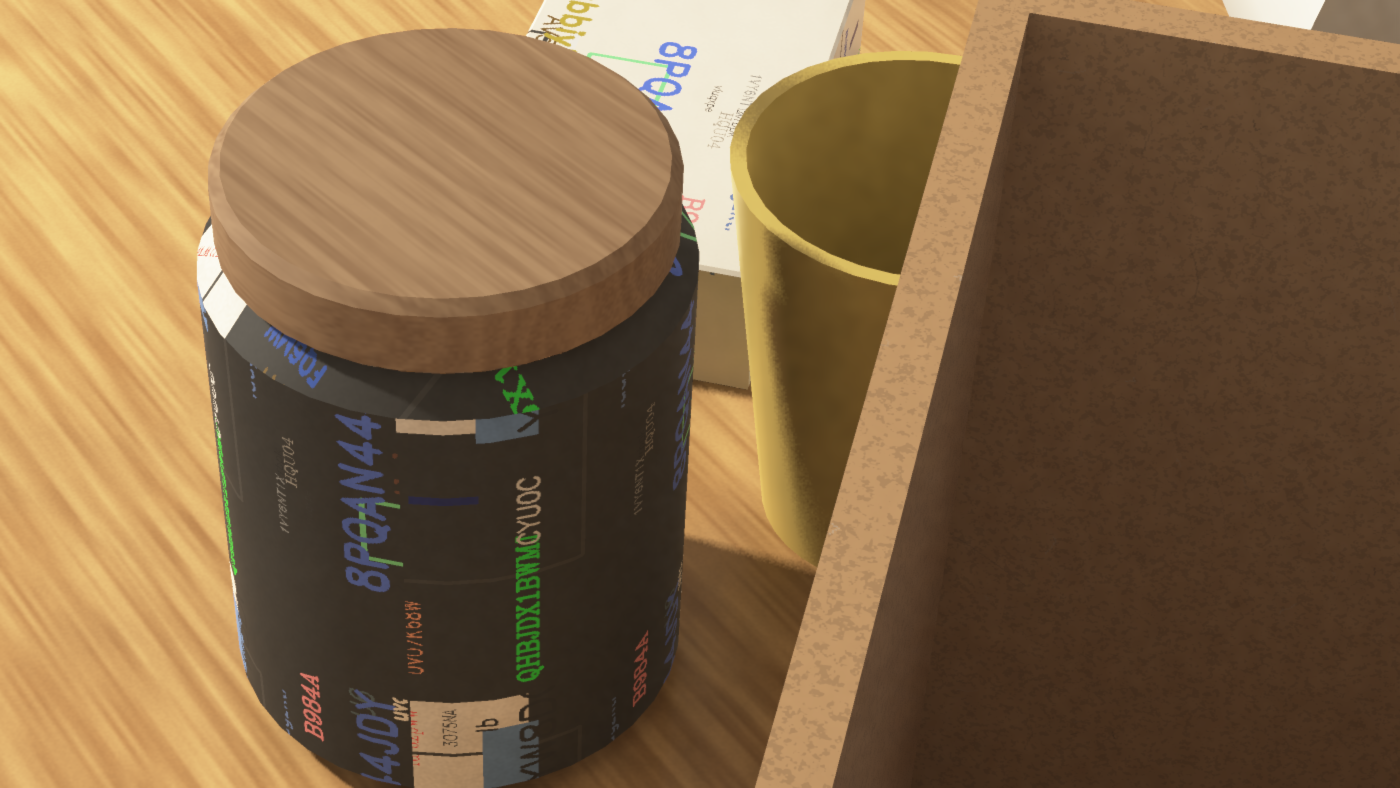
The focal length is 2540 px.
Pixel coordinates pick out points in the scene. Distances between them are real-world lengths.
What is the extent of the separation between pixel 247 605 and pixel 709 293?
12.6 centimetres

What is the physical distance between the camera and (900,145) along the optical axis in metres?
0.494

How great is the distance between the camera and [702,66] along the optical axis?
1.875 feet

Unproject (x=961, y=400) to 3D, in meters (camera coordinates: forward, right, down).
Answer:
(0.360, 0.037, 0.001)

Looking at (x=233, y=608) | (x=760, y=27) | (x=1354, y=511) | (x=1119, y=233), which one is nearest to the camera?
(x=1119, y=233)

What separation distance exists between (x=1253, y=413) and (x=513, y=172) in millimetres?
121

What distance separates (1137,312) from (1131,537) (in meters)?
0.045

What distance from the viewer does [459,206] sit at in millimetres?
396

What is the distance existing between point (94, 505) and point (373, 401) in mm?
137

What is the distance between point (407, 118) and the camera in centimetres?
41.2

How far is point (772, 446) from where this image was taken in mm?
487

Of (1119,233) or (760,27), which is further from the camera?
(760,27)

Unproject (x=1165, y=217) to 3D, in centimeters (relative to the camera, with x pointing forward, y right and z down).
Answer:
(35.9, 6.6, -2.5)

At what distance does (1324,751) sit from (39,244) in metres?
0.303

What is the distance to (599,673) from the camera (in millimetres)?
441

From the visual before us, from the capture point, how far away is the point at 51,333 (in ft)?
1.779

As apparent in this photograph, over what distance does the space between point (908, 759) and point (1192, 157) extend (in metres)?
0.118

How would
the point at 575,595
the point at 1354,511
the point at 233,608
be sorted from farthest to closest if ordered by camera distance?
the point at 233,608 > the point at 575,595 > the point at 1354,511

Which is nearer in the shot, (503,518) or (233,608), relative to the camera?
(503,518)

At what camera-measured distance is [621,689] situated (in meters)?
0.450

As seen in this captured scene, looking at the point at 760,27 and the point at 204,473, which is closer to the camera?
the point at 204,473

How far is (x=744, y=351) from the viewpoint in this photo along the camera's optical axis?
0.530m

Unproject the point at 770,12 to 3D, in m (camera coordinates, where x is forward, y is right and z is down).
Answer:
(0.589, 0.016, -0.089)
